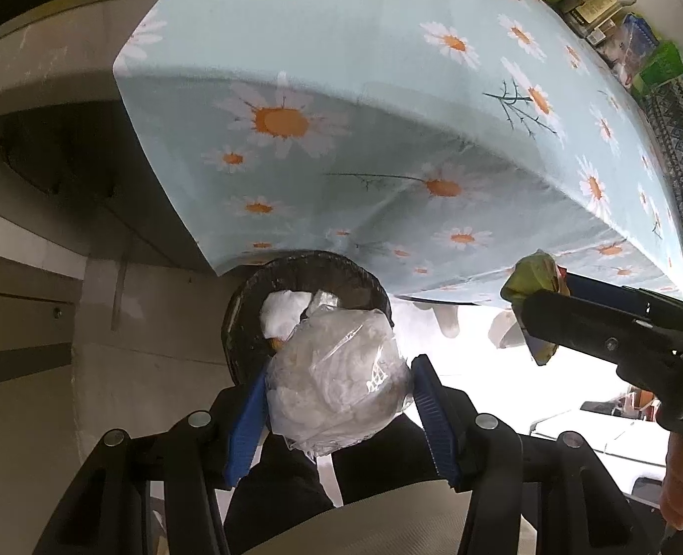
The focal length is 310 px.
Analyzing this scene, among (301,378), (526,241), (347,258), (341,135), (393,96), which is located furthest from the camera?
(347,258)

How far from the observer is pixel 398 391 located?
9.8 centimetres

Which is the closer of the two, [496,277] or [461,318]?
[496,277]

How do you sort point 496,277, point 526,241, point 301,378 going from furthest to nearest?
point 496,277 → point 526,241 → point 301,378

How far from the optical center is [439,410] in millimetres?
83

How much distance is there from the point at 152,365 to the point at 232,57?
948mm

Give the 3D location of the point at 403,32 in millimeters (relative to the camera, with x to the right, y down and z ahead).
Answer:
(32, -132, 124)

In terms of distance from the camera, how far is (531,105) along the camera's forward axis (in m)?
0.150

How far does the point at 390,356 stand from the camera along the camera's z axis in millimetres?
100

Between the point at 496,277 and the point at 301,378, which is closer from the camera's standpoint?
the point at 301,378

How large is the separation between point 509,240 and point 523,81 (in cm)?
14.1

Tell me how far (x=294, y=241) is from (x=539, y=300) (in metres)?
0.307

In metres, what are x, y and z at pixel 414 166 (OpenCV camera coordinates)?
(0.040, -0.062, 0.159)

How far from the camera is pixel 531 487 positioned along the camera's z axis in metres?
0.052

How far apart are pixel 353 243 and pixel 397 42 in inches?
9.63

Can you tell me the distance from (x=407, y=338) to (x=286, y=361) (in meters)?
1.028

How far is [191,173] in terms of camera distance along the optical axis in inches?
7.06

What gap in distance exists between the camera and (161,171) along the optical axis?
0.568ft

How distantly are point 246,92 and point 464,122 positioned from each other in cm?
10.0

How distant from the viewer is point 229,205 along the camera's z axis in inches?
9.57

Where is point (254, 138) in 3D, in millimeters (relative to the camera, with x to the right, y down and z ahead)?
(-45, -72, 144)

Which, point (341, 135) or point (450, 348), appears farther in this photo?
point (450, 348)

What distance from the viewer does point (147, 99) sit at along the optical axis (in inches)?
4.01
